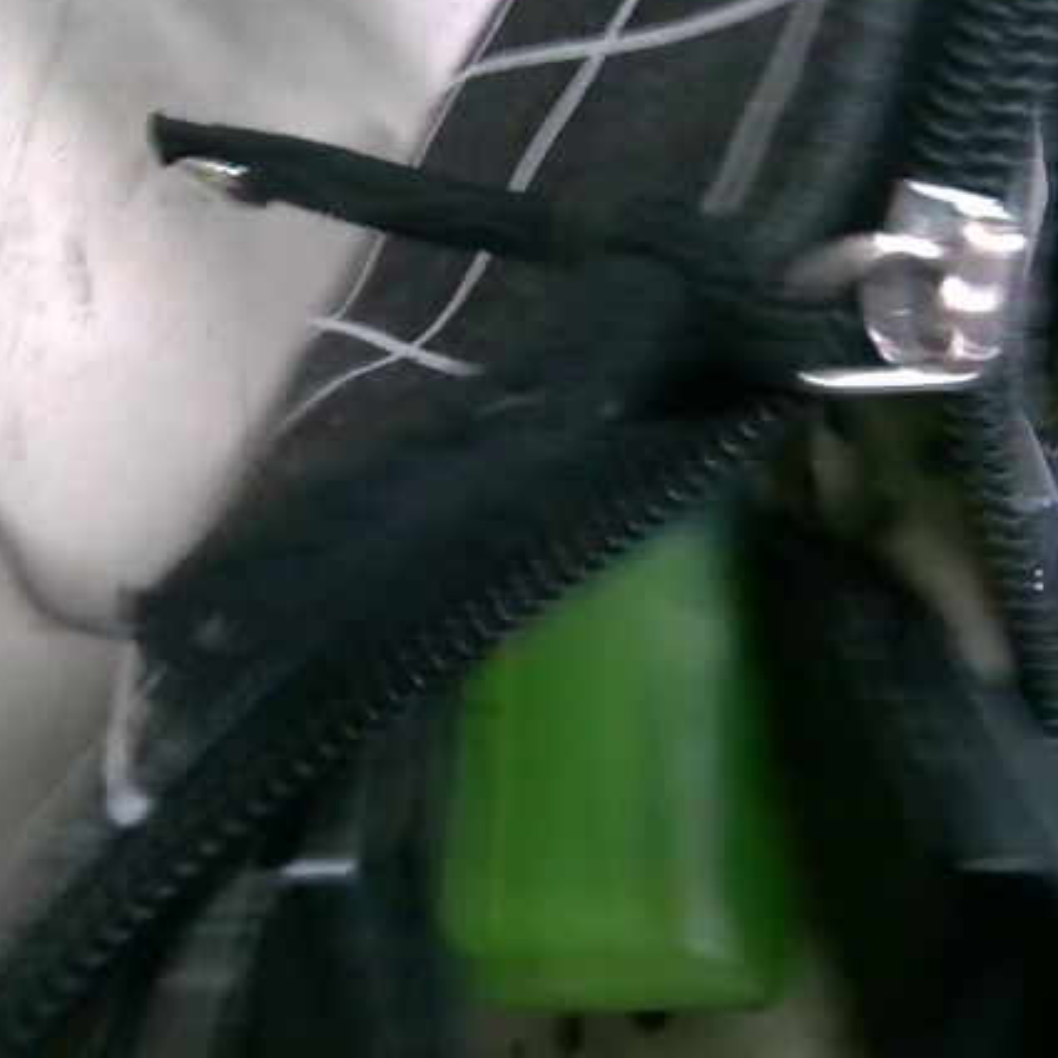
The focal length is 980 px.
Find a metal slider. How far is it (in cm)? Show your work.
Pixel: (939, 280)
Opposite edges: (805, 292), (1022, 281)
Size in the image = sqrt((1022 - 805)^2 + (292 - 281)^2) = 217 px
Physical size: about 1.3 cm
Distance from the camera = focal length * physical size / size in the image = 980 * 1.3 / 217 = 5.9 cm
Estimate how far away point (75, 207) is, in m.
0.163
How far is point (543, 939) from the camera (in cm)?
7.6
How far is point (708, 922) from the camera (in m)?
0.073
